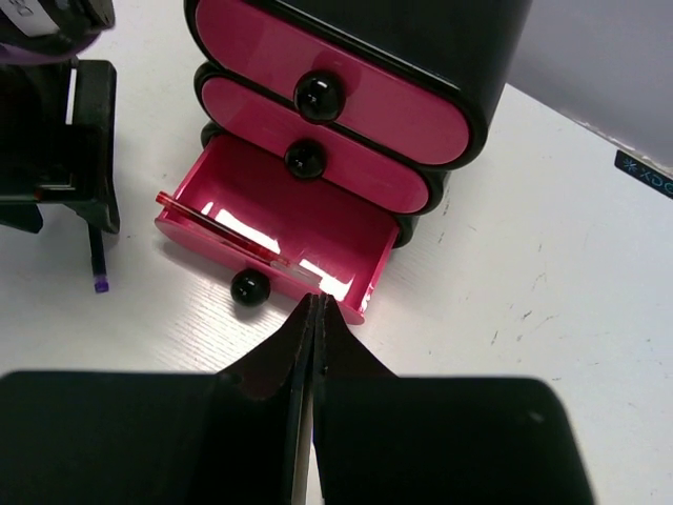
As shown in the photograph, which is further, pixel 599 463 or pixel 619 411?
pixel 619 411

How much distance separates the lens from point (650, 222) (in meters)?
0.473

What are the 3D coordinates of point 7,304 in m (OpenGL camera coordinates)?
(-0.240, -0.034, -0.297)

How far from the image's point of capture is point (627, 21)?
44.7 centimetres

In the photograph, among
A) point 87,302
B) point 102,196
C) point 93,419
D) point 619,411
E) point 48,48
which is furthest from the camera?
point 619,411

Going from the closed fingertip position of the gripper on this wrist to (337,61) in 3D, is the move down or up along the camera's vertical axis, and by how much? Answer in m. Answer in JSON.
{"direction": "up", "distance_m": 0.127}

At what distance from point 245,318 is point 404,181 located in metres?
0.162

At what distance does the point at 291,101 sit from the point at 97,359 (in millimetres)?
228

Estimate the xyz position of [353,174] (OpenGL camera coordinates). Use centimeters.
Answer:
(1.2, 6.1, -29.8)

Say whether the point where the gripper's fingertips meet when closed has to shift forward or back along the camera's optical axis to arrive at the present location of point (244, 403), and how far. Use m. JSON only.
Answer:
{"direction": "back", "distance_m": 0.108}

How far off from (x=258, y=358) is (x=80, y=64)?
277 mm

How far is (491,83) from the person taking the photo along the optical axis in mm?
239

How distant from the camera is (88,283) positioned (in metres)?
0.315

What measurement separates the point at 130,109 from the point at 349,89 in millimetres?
256

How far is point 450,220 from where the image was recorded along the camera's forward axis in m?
0.412

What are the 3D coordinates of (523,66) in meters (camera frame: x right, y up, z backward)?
(0.245, 0.252, -0.535)

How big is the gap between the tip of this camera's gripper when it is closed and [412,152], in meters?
0.149

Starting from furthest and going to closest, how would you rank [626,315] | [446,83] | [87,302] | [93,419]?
[626,315]
[87,302]
[446,83]
[93,419]

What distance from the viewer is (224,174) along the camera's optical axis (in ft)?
1.174

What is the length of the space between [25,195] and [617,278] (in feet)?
1.683

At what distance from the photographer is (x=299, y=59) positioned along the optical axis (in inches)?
9.37

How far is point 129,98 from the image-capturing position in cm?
39.4

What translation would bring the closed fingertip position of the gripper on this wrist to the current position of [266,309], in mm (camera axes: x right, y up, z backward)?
(-51, -25, -186)

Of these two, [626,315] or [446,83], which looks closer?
[446,83]

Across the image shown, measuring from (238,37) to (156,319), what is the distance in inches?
8.17

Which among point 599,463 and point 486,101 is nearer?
point 486,101

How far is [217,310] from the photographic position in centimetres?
32.7
